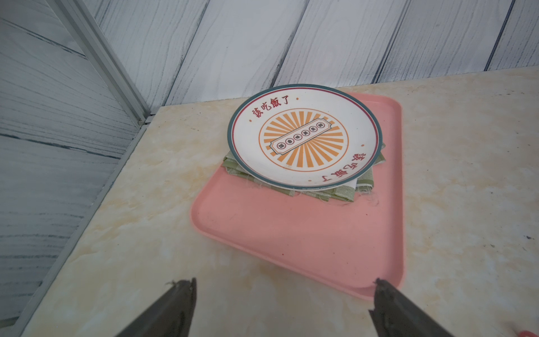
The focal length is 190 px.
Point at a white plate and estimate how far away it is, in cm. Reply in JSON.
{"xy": [303, 136], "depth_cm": 26.4}
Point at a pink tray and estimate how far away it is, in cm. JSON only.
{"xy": [306, 233], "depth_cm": 19.4}
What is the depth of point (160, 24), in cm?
31.3
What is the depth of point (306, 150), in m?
0.247
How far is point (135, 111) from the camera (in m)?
0.377
